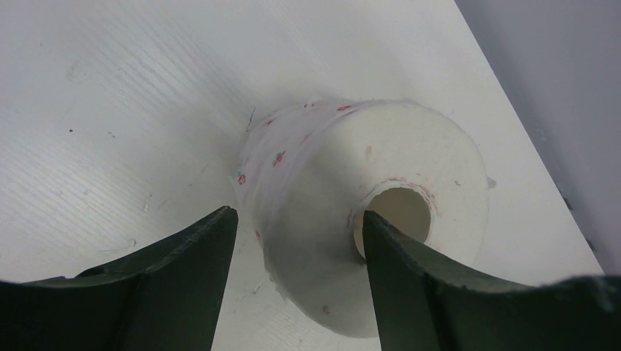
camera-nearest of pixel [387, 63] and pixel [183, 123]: pixel [183, 123]
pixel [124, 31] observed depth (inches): 7.5
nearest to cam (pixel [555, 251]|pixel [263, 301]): pixel [263, 301]
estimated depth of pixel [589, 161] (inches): 11.8
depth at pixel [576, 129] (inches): 11.1
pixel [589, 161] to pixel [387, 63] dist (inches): 8.8
